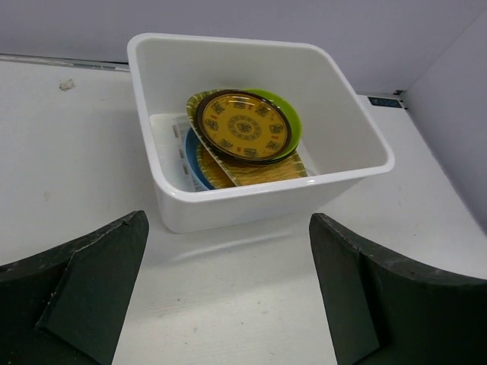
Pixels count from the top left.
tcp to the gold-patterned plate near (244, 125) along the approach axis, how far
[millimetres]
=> approximately 293 millimetres
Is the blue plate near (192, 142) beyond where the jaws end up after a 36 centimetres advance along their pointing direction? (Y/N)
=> N
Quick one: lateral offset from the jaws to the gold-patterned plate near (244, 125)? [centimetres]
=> 1.4 centimetres right
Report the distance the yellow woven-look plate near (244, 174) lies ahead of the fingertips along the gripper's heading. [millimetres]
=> approximately 214 millimetres
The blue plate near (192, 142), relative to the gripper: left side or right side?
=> left
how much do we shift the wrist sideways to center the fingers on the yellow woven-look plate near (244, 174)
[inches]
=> 0.6 inches right
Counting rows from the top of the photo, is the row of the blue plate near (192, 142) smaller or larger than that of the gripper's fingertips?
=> smaller
